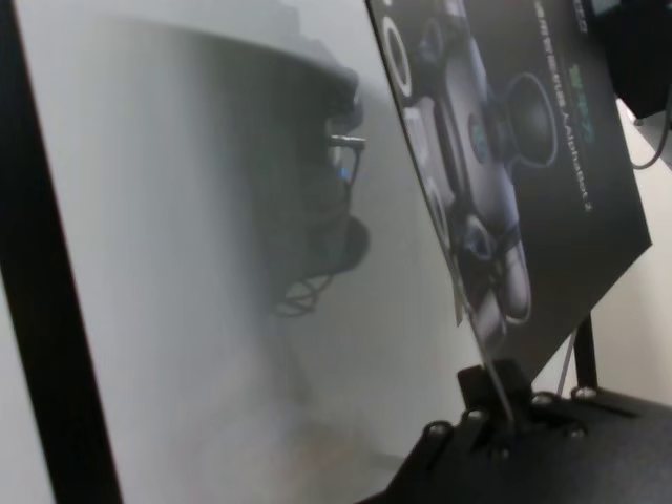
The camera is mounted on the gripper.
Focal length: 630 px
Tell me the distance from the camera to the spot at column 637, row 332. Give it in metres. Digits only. 1.46
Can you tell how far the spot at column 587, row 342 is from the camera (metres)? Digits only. 1.41
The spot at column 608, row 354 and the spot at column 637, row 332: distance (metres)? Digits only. 0.08
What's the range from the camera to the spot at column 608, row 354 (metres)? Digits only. 1.49
